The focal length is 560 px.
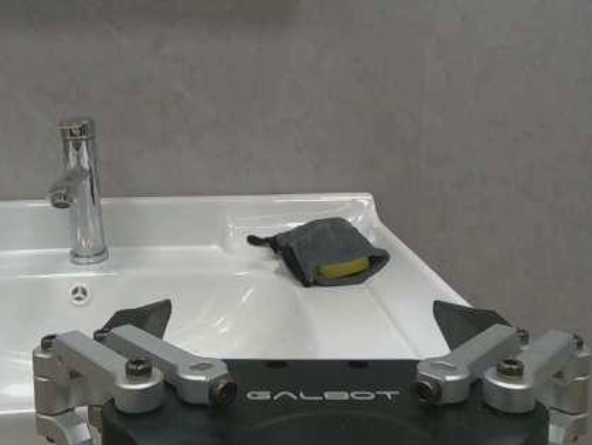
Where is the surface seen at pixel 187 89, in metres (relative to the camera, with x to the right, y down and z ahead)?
(-0.154, -0.188, 0.771)

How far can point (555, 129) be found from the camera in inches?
34.10

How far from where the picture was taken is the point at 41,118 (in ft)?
2.47

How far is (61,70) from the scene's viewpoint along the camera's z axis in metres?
0.74

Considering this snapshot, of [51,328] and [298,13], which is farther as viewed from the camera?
[298,13]

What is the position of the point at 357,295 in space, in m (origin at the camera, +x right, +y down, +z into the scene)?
(0.069, 0.081, 0.633)

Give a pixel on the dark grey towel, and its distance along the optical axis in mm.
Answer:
[323,248], 671 mm

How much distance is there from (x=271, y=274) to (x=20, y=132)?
1.328 feet

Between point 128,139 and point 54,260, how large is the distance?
0.19 m

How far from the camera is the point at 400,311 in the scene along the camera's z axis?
1.882 ft

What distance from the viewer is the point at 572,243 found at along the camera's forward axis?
3.016 feet

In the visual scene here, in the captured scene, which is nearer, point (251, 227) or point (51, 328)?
point (51, 328)

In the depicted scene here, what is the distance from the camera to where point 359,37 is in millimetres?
787

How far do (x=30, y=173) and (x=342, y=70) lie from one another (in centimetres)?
47.1

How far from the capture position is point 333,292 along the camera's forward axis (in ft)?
2.12

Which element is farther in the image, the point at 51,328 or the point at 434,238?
the point at 434,238

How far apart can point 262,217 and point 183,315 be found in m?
0.19

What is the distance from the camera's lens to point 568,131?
2.853ft
